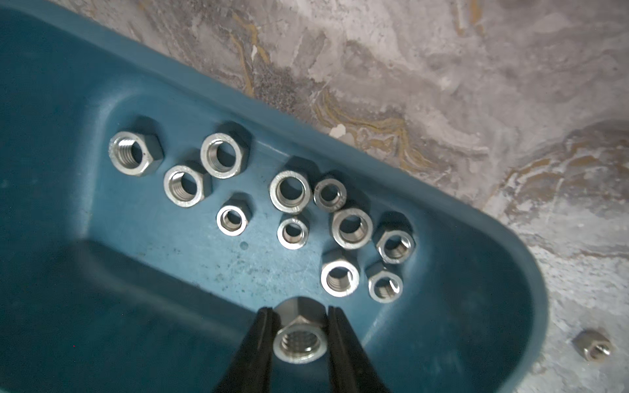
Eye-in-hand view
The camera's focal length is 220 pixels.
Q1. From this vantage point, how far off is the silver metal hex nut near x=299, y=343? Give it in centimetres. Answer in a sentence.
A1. The silver metal hex nut near x=299, y=343 lies at roughly 8.9 centimetres from the camera.

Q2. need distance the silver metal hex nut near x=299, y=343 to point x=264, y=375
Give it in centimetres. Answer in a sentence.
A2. Between the silver metal hex nut near x=299, y=343 and point x=264, y=375, the distance is 1.8 centimetres.

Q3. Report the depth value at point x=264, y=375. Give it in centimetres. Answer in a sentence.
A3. Point x=264, y=375 has a depth from the camera of 7.4 centimetres.

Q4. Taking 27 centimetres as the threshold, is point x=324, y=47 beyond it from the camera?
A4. Nope

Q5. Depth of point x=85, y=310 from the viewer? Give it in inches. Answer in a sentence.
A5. From where the picture was taken, point x=85, y=310 is about 5.0 inches away.

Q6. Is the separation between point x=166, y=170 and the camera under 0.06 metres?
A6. Nope

